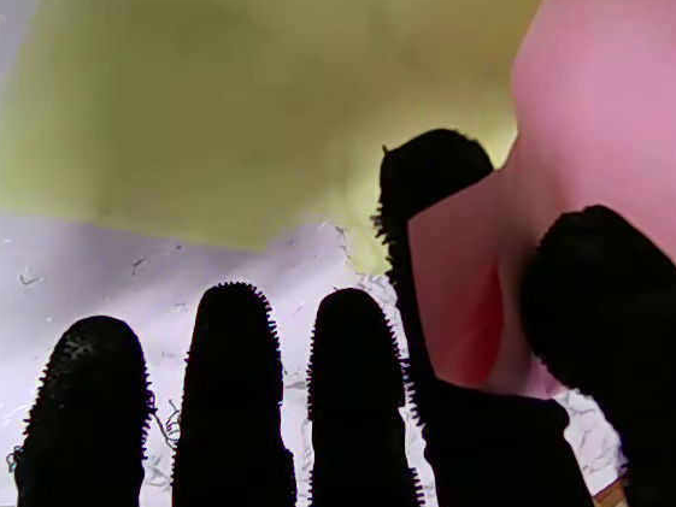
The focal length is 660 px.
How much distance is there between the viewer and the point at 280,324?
211 millimetres

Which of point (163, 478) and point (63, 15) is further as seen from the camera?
point (163, 478)

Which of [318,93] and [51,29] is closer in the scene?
[51,29]

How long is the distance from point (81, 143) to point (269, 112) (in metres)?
0.044

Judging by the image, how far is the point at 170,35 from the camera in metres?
0.144

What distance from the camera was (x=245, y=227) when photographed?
0.183 metres

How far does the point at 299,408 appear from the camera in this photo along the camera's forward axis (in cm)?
23.3

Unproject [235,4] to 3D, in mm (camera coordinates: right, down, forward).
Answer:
(-22, -55, 146)

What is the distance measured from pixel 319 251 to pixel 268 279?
1.8cm

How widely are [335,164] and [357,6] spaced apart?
0.044 metres

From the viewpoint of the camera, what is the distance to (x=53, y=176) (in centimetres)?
15.1

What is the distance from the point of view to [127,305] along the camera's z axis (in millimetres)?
180

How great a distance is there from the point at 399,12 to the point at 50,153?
0.089m

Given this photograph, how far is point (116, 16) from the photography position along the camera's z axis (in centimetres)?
13.7

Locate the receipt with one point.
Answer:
(656, 105)

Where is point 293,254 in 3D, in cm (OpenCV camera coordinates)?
(-1.3, 0.0, 19.7)

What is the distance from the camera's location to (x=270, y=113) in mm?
166

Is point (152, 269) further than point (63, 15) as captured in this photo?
Yes
